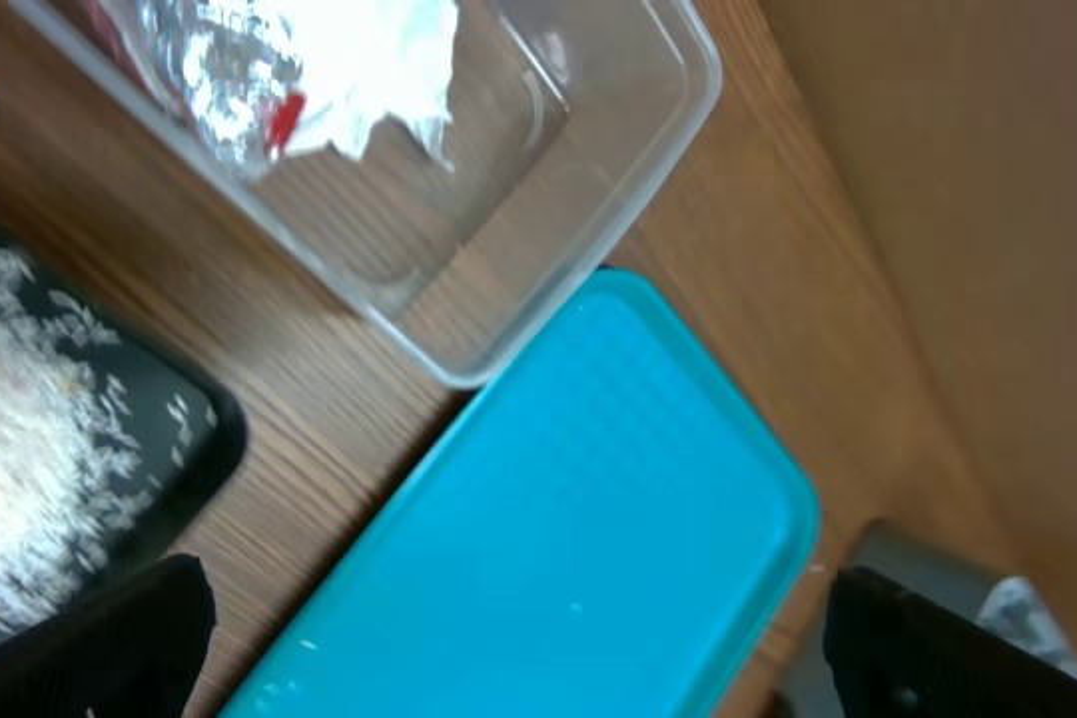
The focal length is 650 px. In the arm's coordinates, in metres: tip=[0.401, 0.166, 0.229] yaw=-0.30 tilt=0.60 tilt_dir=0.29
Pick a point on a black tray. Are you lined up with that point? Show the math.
Black tray: pixel (184, 469)
Going straight down, the gripper lands at: (265, 370)
Offset right in the picture: about -0.036 m
Offset up in the picture: about -0.042 m
Picture right, in the arm's axes = (cos(yaw), sin(yaw)) = (cos(-0.30), sin(-0.30)) = (0.955, -0.296)
Picture up, in the arm's axes = (-sin(yaw), cos(yaw)) = (0.296, 0.955)
Move = offset right * picture right + offset up * picture up = -0.036 * (0.955, -0.296) + (-0.042) * (0.296, 0.955) = (-0.047, -0.029) m
Target = tip + move = (0.401, 0.166) + (-0.047, -0.029) = (0.354, 0.137) m
Length of the move = sqrt((-0.047)^2 + (-0.029)^2) = 0.055 m
Lined up (within 0.02 m)? 0.055 >= 0.02, so no
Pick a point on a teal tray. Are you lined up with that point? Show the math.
Teal tray: pixel (561, 581)
Going straight down, the gripper lands at: (265, 370)
Offset right in the picture: about 0.165 m
Offset up in the picture: about -0.142 m
Picture right, in the arm's axes = (cos(yaw), sin(yaw)) = (cos(-0.30), sin(-0.30)) = (0.955, -0.296)
Picture up, in the arm's axes = (-sin(yaw), cos(yaw)) = (0.296, 0.955)
Move = offset right * picture right + offset up * picture up = 0.165 * (0.955, -0.296) + (-0.142) * (0.296, 0.955) = (0.116, -0.184) m
Target = tip + move = (0.401, 0.166) + (0.116, -0.184) = (0.517, -0.018) m
Length of the move = sqrt(0.116^2 + (-0.184)^2) = 0.218 m
Lined up (within 0.02 m)? 0.218 >= 0.02, so no
